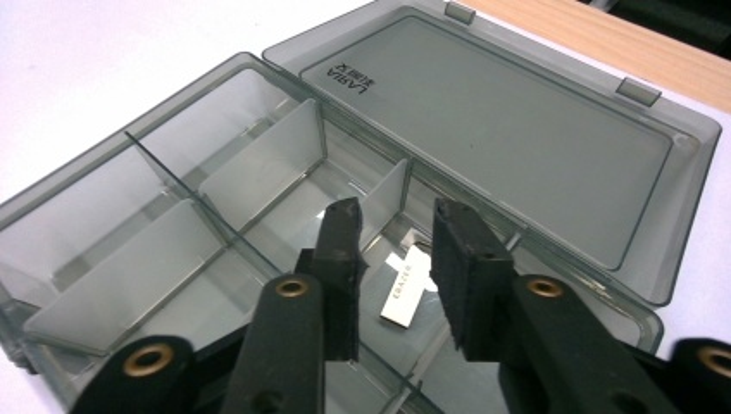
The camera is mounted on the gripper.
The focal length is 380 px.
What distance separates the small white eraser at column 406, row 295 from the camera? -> In this image, the depth of the small white eraser at column 406, row 295 is roughly 15.3 centimetres.
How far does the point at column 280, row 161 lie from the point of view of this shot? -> The point at column 280, row 161 lies at roughly 16.4 centimetres from the camera.
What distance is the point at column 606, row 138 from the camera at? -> From where the picture was taken, the point at column 606, row 138 is about 19.2 centimetres away.
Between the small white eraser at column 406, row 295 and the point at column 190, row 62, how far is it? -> Measured in 3D, the distance from the point at column 190, row 62 to the small white eraser at column 406, row 295 is 19.4 centimetres.
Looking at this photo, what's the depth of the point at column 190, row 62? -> In camera coordinates, the point at column 190, row 62 has a depth of 23.2 centimetres.
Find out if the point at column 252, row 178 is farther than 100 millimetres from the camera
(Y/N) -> Y
